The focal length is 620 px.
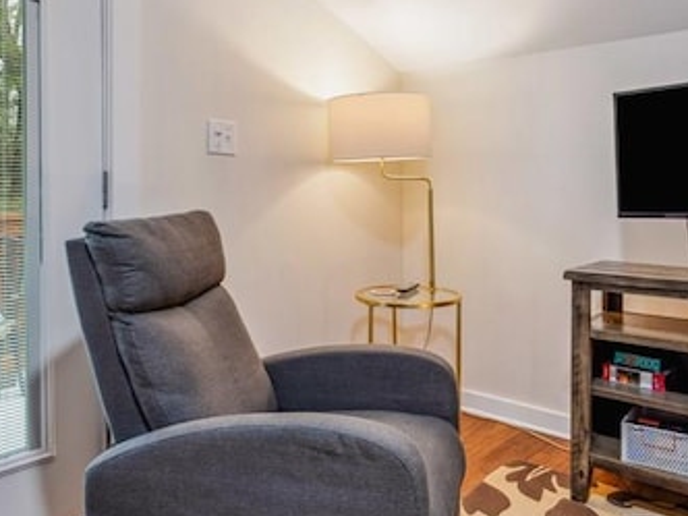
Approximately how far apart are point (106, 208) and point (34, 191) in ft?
0.68

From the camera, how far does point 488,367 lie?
2.80m

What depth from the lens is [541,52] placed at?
8.01ft

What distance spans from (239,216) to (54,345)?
2.42 feet

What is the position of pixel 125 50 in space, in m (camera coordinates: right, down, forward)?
(-0.67, -0.64, 1.87)

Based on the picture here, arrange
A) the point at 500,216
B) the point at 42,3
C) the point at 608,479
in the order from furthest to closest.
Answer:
the point at 500,216 > the point at 608,479 > the point at 42,3

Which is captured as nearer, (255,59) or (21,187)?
(21,187)

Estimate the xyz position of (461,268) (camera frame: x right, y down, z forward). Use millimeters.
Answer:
(543, 39, 2833)

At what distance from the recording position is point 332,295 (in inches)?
106

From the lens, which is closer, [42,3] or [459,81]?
[42,3]

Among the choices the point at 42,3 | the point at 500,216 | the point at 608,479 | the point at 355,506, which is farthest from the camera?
the point at 500,216

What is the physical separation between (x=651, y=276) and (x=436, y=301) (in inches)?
30.8

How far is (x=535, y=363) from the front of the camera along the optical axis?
2.63 metres

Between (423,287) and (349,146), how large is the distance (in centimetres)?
79

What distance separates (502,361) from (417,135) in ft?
3.59

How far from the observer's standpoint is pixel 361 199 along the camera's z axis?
109 inches

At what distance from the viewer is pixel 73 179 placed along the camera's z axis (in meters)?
1.85

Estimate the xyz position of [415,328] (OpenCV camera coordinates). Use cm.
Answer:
(35, 33, 297)

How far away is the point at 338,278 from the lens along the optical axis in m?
2.70

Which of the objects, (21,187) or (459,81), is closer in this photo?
(21,187)

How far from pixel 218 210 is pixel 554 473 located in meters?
1.53

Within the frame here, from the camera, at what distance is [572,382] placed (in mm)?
2033

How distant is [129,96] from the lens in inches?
74.7
